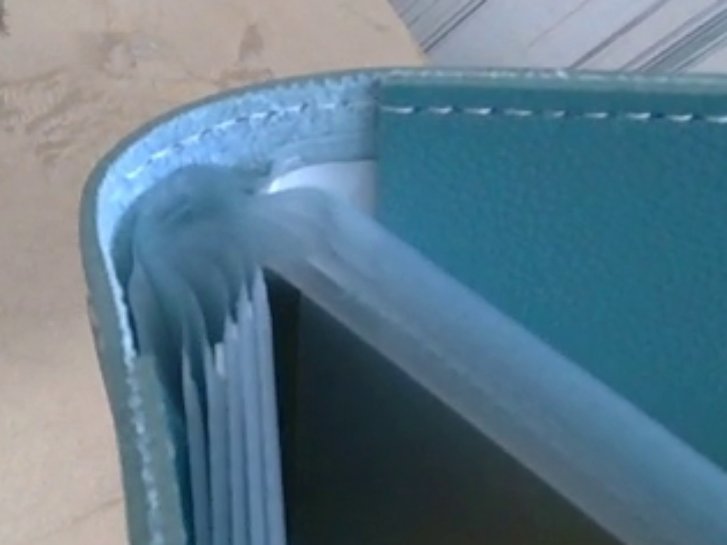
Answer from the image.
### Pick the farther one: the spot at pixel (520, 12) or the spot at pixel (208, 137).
the spot at pixel (520, 12)

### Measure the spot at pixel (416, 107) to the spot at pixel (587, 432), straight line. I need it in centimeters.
around 4.0 cm

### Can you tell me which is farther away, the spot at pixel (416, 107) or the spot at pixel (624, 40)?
the spot at pixel (624, 40)

